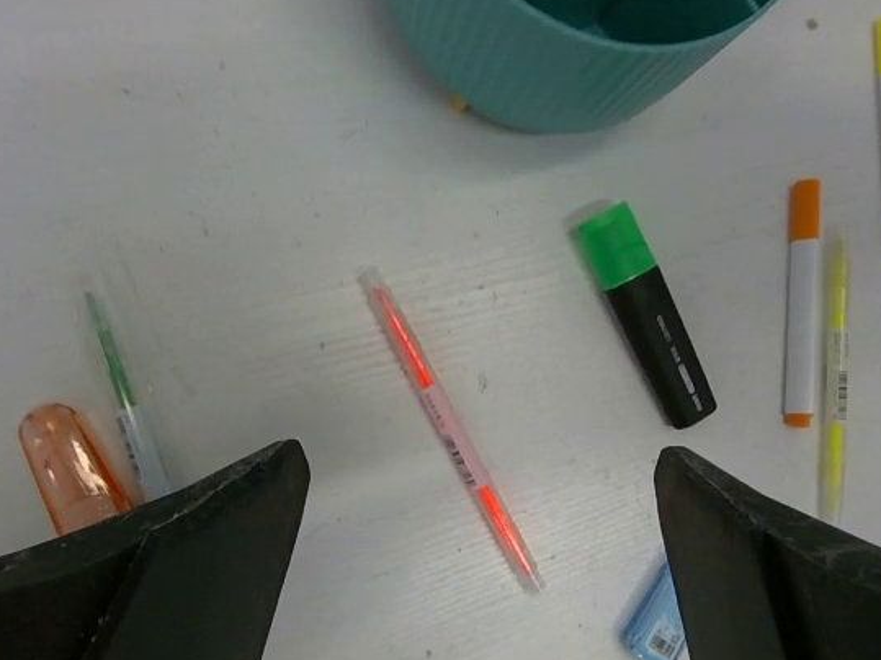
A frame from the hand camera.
Which way to the thin yellow pen from the tool tip, left or right?
Right
What's the approach-axis offset to the thin yellow pen from the fingertips?
About 167 mm
